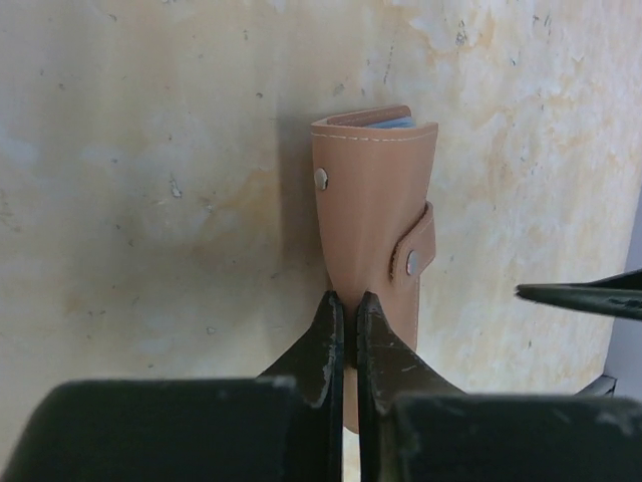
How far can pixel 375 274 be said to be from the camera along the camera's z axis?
139 millimetres

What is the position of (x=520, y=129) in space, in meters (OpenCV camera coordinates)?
(0.124, -0.070, 0.261)

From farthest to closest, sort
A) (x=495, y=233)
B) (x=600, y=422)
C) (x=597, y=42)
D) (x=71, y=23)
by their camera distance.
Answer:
(x=597, y=42)
(x=495, y=233)
(x=71, y=23)
(x=600, y=422)

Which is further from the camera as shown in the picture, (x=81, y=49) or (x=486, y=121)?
(x=486, y=121)

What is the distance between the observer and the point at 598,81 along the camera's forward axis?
34.3cm

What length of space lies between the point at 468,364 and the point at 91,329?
0.223 metres

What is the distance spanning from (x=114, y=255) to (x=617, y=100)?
17.80 inches

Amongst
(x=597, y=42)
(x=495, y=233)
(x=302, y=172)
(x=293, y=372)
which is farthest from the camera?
(x=597, y=42)

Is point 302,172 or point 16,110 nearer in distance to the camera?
point 16,110

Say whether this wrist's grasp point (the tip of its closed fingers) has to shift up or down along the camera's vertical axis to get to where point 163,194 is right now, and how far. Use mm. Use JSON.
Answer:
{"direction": "up", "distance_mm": 32}

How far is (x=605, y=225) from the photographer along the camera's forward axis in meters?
0.431

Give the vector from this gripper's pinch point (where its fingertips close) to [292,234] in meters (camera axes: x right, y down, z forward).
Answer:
(-0.021, -0.022, 0.008)

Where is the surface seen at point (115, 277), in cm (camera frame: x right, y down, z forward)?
(-5.5, 1.0, 11.9)

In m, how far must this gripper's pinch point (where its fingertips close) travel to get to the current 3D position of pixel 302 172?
0.047

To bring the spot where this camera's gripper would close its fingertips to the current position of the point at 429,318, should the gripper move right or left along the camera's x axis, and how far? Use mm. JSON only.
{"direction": "right", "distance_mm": 48}

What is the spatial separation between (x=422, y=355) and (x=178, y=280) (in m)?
0.147

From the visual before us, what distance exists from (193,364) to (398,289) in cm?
7.3

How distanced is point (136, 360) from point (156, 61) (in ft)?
0.271

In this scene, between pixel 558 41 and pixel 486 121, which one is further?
pixel 558 41

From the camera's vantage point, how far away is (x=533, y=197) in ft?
0.964

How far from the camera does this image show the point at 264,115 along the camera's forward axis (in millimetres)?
141

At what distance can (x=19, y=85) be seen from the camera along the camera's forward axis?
99mm

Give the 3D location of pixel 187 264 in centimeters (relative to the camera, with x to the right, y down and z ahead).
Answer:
(-4.0, 0.7, 13.2)

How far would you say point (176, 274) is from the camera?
0.130 metres

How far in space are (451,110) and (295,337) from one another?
5.21 inches

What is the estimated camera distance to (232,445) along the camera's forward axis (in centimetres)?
3.1

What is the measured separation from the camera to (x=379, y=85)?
173 mm
